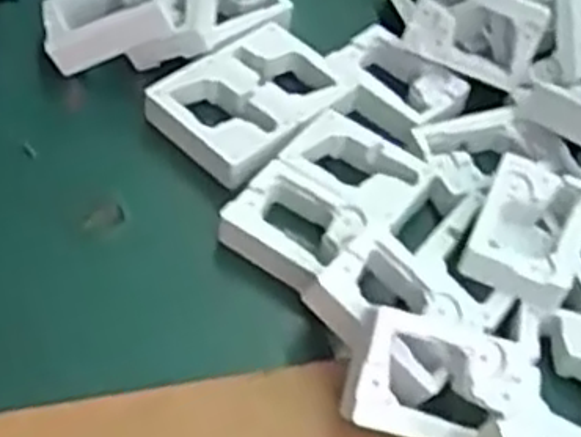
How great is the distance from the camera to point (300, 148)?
1.333ft

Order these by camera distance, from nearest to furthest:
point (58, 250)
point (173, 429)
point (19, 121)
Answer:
point (173, 429)
point (58, 250)
point (19, 121)

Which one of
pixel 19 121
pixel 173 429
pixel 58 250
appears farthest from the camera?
pixel 19 121

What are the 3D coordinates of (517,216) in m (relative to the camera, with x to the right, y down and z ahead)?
(0.090, -0.001, 0.386)

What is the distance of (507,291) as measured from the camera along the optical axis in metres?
0.37

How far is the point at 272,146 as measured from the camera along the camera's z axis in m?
0.40

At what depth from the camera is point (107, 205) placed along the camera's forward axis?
0.39 meters

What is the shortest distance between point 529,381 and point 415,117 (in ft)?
0.46

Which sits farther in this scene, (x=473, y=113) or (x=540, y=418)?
(x=473, y=113)

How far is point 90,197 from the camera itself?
1.289 ft

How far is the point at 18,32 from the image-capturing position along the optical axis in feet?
1.49

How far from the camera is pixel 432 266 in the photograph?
375 millimetres

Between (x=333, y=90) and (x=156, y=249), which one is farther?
(x=333, y=90)

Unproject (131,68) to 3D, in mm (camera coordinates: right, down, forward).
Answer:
(-74, -70, 443)

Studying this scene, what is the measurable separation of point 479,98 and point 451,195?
0.06m

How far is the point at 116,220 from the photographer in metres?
0.39

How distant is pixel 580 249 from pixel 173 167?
0.560 feet

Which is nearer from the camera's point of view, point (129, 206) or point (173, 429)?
point (173, 429)

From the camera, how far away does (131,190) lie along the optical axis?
0.40 metres

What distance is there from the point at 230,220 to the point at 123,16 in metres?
0.11

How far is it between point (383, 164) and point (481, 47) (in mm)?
91

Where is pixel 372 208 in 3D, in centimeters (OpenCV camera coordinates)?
(3.3, -0.4, 38.7)

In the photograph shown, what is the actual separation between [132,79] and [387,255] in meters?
0.16
